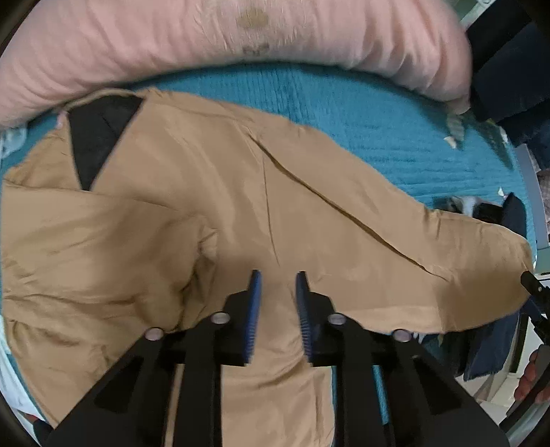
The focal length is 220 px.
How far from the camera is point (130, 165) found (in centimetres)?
18.1

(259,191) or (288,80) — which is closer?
(259,191)

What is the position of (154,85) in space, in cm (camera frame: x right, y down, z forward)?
(-17.0, -19.5, 22.5)

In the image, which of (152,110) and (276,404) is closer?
(276,404)

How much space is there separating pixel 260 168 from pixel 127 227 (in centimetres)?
13.9

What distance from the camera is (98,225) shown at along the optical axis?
16.3 centimetres

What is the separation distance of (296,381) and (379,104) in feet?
1.270

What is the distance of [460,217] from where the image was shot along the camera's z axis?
0.206m

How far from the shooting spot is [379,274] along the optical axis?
18.8 cm

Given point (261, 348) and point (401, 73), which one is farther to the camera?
point (401, 73)

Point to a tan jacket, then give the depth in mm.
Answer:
(193, 214), 181 mm

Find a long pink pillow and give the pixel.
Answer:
(206, 41)

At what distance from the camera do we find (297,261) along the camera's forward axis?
17.7 centimetres

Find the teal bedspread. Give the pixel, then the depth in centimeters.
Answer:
(348, 100), 26.9 centimeters

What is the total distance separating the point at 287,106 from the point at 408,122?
21.3 cm

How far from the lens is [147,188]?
0.592ft

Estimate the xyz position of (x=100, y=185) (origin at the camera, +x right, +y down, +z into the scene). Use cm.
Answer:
(-18.5, -4.0, 17.3)

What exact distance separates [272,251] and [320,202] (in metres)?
0.065

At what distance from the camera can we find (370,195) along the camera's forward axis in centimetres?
21.0

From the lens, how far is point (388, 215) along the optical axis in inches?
8.24
